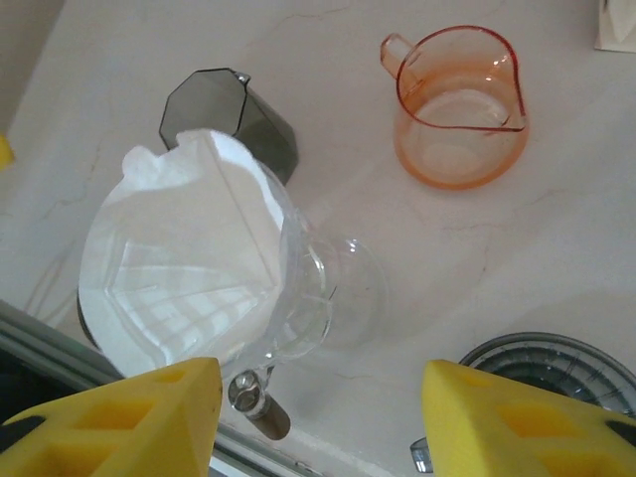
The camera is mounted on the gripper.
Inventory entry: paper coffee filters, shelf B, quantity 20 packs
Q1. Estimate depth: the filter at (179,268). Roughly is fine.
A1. Looks like 19 centimeters.

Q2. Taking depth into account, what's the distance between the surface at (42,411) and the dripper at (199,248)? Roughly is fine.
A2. Somewhere around 13 centimeters.

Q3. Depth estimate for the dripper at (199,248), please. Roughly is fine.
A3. Close to 19 centimeters.

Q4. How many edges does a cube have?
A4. A cube has 12 edges.

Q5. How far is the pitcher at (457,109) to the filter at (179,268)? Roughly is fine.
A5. Approximately 27 centimeters.

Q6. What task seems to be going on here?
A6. Preparing pour-over coffee

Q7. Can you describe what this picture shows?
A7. A gripper with yellow fingers is above a light countertop that holds a clear dripper with a white paper filter, a transparent orange jug, a grey faceted cup and a dark ridged glass dish.

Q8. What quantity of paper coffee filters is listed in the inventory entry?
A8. 20 packs

